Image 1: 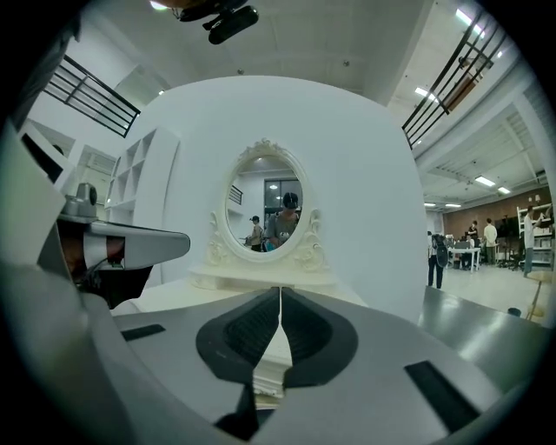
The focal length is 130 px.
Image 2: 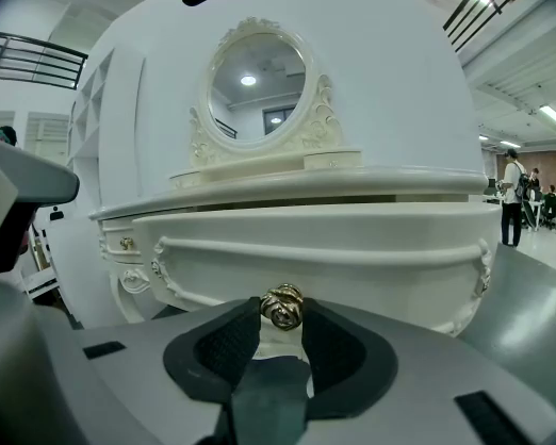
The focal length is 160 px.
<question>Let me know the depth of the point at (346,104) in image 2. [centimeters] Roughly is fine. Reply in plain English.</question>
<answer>Looking through the camera, the point at (346,104) in image 2 is about 49 centimetres away.</answer>
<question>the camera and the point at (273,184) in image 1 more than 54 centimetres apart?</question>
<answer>yep</answer>
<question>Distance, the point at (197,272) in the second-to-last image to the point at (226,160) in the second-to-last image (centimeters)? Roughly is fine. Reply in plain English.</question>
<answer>As the crow flies, the point at (197,272) in the second-to-last image to the point at (226,160) in the second-to-last image is 71 centimetres.</answer>
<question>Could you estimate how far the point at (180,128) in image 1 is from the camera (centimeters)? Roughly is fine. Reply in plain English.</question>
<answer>The point at (180,128) in image 1 has a depth from the camera of 96 centimetres.</answer>
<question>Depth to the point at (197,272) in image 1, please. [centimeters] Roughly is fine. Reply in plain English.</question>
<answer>The point at (197,272) in image 1 appears at a camera distance of 58 centimetres.</answer>
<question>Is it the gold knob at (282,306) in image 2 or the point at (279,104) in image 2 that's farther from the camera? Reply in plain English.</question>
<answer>Of the gold knob at (282,306) in image 2 and the point at (279,104) in image 2, the camera is farther from the point at (279,104) in image 2.</answer>
